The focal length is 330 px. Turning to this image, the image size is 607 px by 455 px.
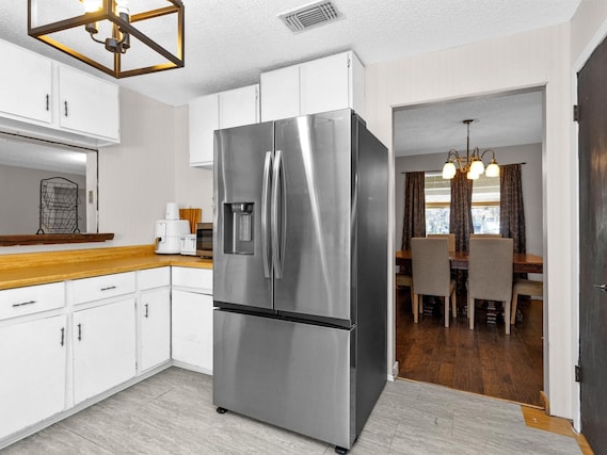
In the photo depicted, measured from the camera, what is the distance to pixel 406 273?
15.3 ft

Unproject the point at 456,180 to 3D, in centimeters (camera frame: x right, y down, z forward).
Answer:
(278, -85, 603)

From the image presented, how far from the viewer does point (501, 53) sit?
2.21 m

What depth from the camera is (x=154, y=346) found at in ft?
8.51

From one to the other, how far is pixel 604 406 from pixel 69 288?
2928mm

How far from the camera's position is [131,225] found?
319 cm

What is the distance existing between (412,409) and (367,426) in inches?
14.5

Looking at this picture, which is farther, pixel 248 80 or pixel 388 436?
pixel 248 80

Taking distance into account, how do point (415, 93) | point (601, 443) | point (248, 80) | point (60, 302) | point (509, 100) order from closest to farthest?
point (601, 443), point (60, 302), point (415, 93), point (248, 80), point (509, 100)

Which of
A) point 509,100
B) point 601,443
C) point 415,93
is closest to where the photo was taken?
point 601,443

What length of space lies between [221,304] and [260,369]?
47cm

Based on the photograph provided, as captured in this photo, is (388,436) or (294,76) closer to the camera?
(388,436)

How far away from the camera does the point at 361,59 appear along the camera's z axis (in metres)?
2.53

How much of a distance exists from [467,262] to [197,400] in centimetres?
328

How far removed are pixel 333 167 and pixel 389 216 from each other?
96 cm

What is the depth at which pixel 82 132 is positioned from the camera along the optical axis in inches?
98.2

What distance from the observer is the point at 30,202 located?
8.09ft

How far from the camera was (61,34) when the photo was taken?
7.37ft

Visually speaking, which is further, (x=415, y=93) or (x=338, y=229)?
(x=415, y=93)

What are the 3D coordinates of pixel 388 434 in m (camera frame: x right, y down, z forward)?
(0.49, 1.19, 1.91)

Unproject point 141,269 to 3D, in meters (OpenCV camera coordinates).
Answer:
(-1.19, 0.31, 2.49)

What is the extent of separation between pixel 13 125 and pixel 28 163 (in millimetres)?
275

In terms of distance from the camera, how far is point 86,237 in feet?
9.14
